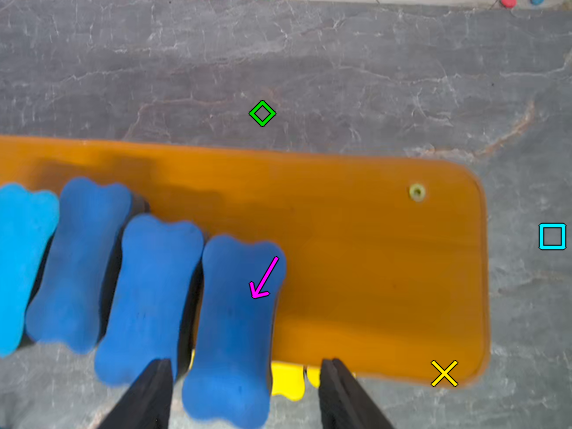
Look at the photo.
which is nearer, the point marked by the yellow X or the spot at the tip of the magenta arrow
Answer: The spot at the tip of the magenta arrow
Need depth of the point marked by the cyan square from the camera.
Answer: 30.9 centimeters
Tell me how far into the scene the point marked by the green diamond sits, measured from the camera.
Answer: 31.2 centimeters
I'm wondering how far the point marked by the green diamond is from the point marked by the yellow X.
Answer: 25.5 centimeters
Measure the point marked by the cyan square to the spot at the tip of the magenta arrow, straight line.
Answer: 31.4 centimeters
